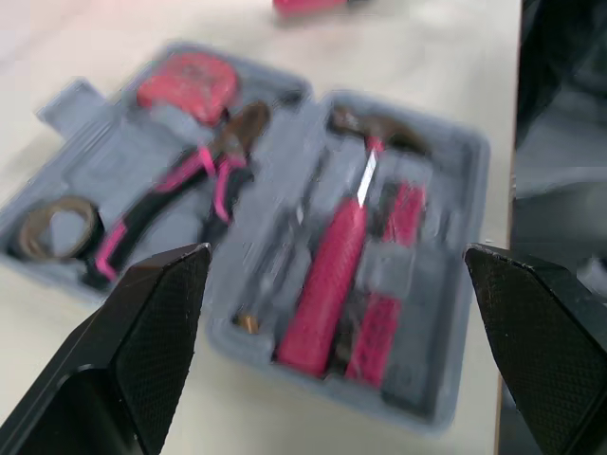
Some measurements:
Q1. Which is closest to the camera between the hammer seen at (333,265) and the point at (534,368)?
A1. the point at (534,368)

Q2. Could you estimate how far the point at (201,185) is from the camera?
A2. 229 millimetres

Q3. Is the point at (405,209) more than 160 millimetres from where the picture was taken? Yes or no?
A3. yes

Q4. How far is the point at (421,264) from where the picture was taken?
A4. 211 millimetres

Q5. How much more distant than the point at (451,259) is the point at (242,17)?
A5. 132 millimetres

